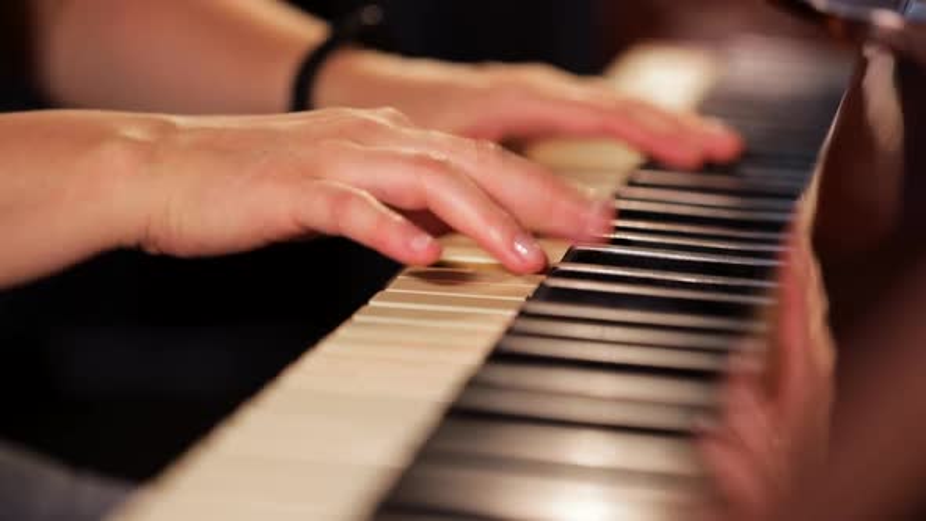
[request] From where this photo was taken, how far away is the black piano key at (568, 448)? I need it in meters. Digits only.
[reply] 0.606
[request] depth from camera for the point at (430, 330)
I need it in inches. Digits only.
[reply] 27.2
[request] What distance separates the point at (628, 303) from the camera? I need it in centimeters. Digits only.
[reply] 70.3
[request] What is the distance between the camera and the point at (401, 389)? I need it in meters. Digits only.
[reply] 0.642
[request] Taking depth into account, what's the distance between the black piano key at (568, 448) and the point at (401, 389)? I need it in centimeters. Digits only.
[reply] 7.1
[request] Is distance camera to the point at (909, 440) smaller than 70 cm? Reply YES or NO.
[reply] YES
